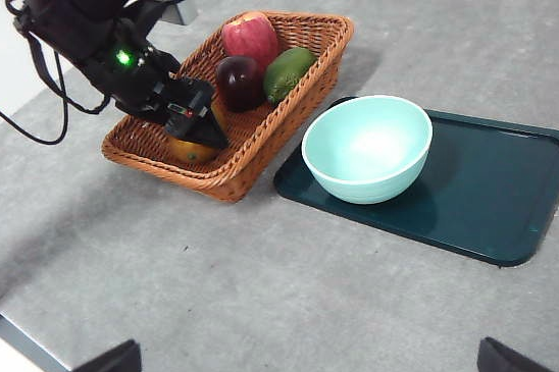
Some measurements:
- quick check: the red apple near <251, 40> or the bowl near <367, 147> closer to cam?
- The bowl
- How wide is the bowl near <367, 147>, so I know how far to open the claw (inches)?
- 4.6 inches
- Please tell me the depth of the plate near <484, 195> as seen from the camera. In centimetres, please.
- 41.9 centimetres
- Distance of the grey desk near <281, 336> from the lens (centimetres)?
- 38.5 centimetres
